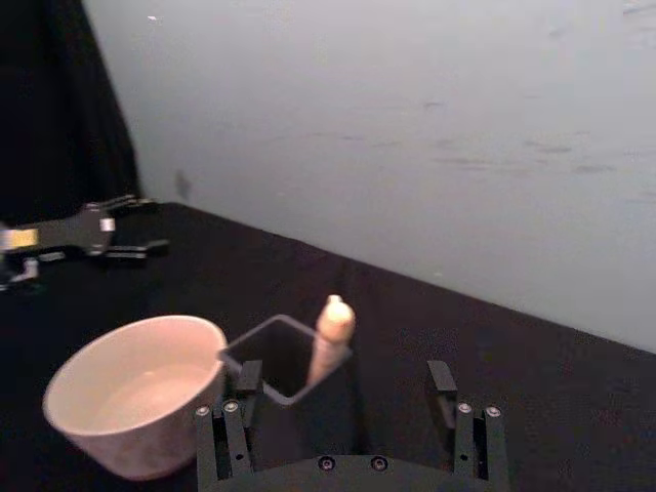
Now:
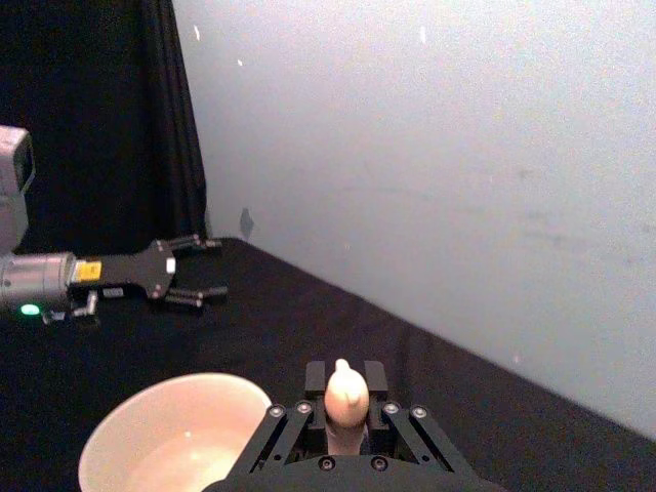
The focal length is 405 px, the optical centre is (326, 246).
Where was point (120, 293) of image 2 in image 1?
[60, 256]
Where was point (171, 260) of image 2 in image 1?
[107, 220]
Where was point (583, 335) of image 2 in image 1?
[488, 244]
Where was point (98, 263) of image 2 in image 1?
[34, 231]
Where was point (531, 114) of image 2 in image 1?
[430, 50]
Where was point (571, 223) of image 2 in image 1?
[471, 148]
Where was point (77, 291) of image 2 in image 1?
[14, 257]
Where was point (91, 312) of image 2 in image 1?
[33, 276]
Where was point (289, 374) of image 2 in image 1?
[238, 314]
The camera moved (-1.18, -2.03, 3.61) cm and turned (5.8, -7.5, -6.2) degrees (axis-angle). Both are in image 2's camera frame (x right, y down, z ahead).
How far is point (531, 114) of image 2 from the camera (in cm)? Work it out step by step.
Same point in image 1: (430, 50)
Lens distortion: small
Without the rotation = (430, 50) rotated by (-5.8, 7.5, 6.2) degrees = (502, 106)
Shift in x = 502 - 531 = -29 px
Pixels from centre = 502 - 326 = 176 px
Depth = (focal length * move right - pixels from centre * move ahead) / shift = (405 * (-1.18) - 176 * 3.61) / (-29) = (-477.9 - 635.36) / (-29) = -1113.26 / (-29) = 38.4 cm
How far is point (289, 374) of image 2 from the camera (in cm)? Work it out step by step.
Same point in image 1: (238, 314)
Lens distortion: small
Without the rotation = (238, 314) rotated by (-5.8, 7.5, 6.2) degrees = (282, 348)
Shift in y = 348 - 374 = -26 px
Pixels from centre = 348 - 246 = 102 px
Depth = (focal length * move down - pixels from centre * move ahead) / shift = (405 * (-2.03) - 102 * 3.61) / (-26) = (-822.15 - 368.22) / (-26) = -1190.37 / (-26) = 45.8 cm
